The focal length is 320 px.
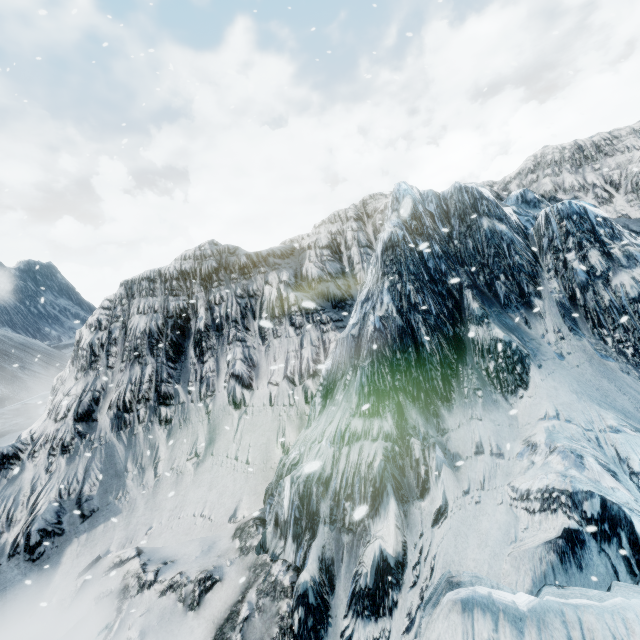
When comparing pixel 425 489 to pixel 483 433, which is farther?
pixel 483 433

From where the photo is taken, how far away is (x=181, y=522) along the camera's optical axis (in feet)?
17.1

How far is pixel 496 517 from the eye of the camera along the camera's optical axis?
3104 millimetres

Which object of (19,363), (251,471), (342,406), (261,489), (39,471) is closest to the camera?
(342,406)

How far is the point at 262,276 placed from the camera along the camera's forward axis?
9.28m

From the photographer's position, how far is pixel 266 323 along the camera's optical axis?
8156 millimetres

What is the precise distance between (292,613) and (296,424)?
336 cm

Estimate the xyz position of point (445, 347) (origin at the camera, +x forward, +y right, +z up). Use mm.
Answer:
(5082, 1993, -437)

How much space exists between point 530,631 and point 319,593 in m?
2.12

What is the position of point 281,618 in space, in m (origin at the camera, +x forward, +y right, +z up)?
(3.11, -0.37, -2.90)

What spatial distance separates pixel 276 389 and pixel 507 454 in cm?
461

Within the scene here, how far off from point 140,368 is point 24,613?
431 centimetres

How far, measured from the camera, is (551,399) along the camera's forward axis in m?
3.91

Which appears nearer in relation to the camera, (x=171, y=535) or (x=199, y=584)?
(x=199, y=584)

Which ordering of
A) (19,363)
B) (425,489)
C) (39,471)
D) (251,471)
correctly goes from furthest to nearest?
1. (19,363)
2. (39,471)
3. (251,471)
4. (425,489)

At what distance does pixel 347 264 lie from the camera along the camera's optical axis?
388 inches

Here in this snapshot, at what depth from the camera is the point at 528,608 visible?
186 cm

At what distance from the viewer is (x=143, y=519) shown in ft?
17.8

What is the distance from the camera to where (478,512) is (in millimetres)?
3244

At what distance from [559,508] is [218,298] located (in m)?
7.92

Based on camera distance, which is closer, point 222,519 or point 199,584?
point 199,584

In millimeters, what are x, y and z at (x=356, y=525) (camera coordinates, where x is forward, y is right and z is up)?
(3617, 413, -2323)

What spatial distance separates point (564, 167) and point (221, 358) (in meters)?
10.6
